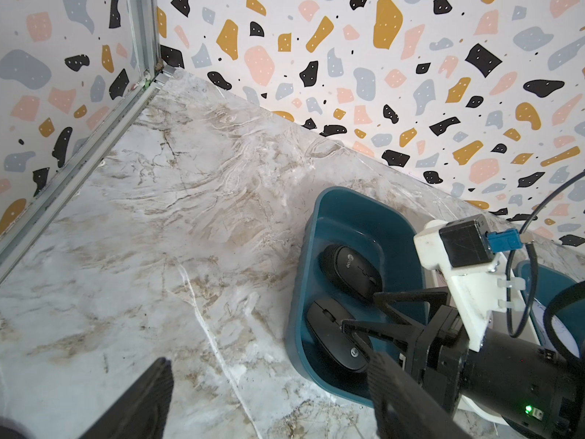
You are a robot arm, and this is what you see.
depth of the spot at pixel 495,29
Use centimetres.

38.3 centimetres

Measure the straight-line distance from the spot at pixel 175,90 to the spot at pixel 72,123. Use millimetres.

167 millimetres

